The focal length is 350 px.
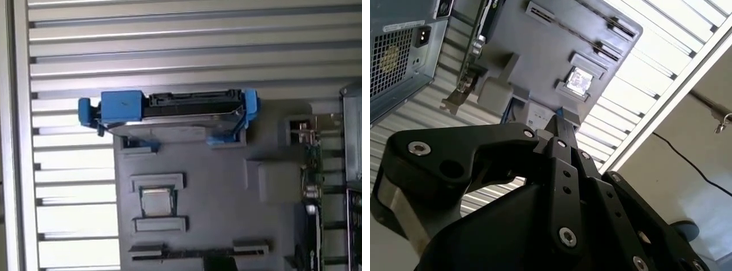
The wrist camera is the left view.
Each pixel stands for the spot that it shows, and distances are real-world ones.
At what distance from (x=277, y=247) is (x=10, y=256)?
297 millimetres

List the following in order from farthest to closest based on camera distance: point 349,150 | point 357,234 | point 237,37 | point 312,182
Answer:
point 237,37 > point 349,150 > point 357,234 > point 312,182

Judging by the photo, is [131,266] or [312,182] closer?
[312,182]

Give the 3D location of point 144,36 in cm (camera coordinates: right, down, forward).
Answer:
(-3.9, -10.8, 38.8)

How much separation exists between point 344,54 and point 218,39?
138mm

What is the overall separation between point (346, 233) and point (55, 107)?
35.0 cm

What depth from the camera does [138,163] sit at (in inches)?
14.63

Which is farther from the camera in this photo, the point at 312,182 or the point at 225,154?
the point at 225,154

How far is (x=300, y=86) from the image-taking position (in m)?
0.374

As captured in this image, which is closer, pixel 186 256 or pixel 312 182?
pixel 312 182

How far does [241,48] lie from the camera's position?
38.1 centimetres

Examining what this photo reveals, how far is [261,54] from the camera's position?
379 millimetres

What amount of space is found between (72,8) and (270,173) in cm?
29.6

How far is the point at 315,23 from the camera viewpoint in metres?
0.377

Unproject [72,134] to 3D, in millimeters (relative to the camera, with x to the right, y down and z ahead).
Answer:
(-120, -1, 386)

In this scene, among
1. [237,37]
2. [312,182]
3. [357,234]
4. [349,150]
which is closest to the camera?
[312,182]

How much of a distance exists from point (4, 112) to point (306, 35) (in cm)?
34.4

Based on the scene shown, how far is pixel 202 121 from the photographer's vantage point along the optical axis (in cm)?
23.3

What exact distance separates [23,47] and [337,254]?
0.416 m

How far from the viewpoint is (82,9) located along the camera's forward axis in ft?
1.295

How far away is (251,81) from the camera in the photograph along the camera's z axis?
37.8cm

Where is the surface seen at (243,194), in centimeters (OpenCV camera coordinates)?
(6.7, 6.3, 36.3)

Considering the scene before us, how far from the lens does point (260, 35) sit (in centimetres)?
38.0
